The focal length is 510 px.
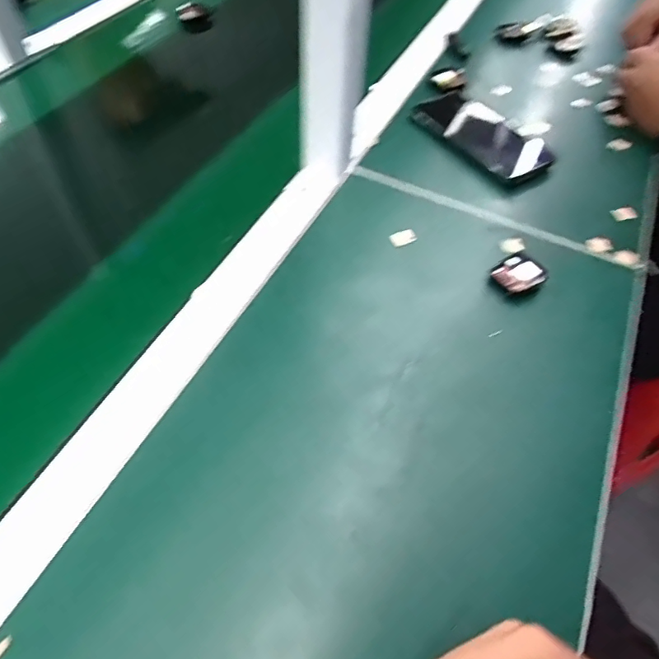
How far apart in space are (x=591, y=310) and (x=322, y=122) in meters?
0.29

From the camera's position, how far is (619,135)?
61.1cm

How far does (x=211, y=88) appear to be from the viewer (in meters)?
1.18

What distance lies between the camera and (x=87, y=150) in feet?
4.23

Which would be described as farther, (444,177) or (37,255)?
(37,255)

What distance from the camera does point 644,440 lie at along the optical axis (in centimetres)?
90.3

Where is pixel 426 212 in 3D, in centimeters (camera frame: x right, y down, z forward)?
(9.5, -11.4, 50.1)

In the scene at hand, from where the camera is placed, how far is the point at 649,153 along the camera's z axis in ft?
1.96

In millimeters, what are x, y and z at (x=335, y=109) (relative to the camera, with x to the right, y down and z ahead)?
(6, -200, 463)

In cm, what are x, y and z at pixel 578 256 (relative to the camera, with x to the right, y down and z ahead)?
(23.6, -6.9, 48.3)

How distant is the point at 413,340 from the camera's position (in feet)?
1.47

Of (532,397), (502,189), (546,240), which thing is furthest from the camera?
(502,189)

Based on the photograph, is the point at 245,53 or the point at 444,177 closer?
the point at 444,177

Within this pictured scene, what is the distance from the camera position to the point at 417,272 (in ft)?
1.53

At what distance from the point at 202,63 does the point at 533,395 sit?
1.07 metres

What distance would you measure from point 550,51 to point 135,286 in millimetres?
669

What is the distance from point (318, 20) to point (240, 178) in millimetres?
251

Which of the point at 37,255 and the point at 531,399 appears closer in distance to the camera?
the point at 531,399

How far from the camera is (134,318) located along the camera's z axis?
27.54 inches

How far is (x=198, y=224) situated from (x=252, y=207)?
3.21 inches

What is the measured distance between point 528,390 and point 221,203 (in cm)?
43.9

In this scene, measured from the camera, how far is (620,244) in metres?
0.61

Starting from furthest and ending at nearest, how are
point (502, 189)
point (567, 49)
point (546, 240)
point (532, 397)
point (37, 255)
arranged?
1. point (37, 255)
2. point (567, 49)
3. point (502, 189)
4. point (546, 240)
5. point (532, 397)
